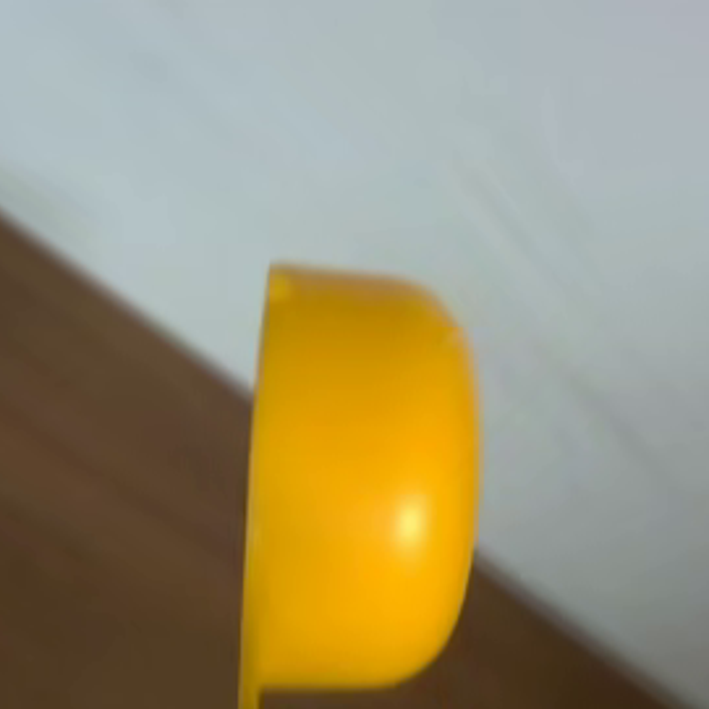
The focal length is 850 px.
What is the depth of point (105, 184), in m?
0.438
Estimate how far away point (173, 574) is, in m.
0.418
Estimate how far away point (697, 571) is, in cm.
48.4
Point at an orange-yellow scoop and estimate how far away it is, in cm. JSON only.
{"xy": [364, 414], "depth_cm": 10.0}
